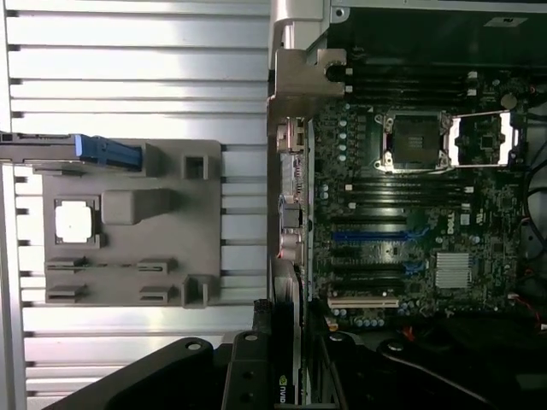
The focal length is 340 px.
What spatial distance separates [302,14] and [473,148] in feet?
0.940

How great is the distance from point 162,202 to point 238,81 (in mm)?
176

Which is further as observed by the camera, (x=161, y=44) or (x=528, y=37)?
(x=161, y=44)

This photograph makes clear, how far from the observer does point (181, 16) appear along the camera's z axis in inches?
16.15

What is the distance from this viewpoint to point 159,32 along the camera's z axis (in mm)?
411

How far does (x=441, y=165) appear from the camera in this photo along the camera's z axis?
1.335ft

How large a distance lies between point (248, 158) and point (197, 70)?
126mm

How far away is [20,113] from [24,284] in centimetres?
21.8

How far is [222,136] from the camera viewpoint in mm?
422

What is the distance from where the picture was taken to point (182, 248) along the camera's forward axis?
425mm

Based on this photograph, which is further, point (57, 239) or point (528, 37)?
point (57, 239)

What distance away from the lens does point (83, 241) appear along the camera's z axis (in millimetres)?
403

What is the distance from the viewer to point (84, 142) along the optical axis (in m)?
0.259

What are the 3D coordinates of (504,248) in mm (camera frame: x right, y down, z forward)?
(295, 51, 424)

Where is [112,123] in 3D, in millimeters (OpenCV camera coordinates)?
(-200, -107, 417)

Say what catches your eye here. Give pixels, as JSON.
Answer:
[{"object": "gpu", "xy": [284, 376]}]

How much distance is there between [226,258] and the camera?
433mm

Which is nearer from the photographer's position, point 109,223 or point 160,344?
point 109,223
